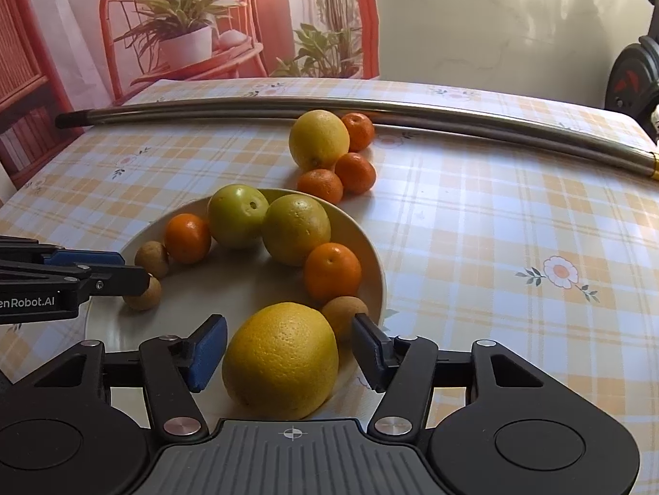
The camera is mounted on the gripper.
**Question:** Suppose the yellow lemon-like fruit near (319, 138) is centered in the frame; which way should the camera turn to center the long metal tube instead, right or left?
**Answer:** Right.

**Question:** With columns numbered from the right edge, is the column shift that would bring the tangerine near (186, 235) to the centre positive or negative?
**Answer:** Negative.

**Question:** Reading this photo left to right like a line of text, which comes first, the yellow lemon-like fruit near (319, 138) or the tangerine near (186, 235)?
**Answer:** The tangerine.

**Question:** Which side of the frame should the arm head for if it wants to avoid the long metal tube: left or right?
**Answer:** Left.

